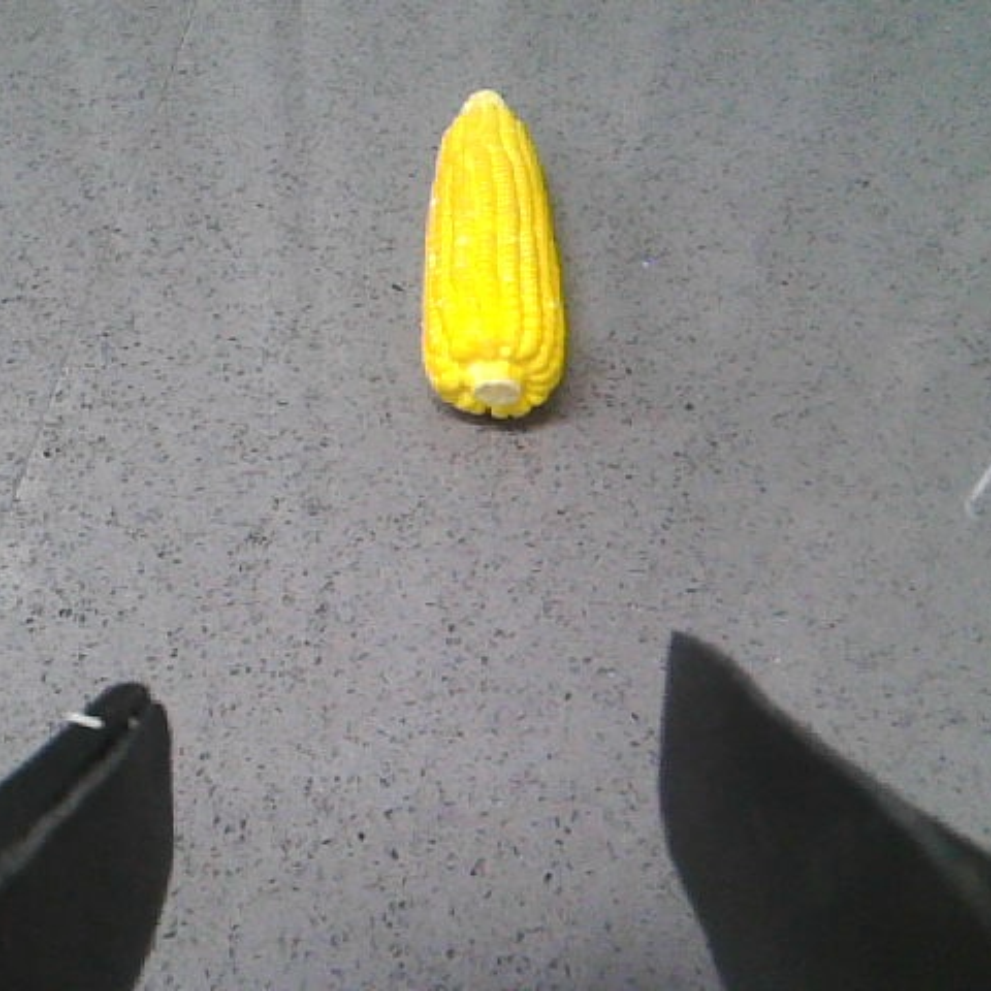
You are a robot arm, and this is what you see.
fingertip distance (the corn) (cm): 25.1
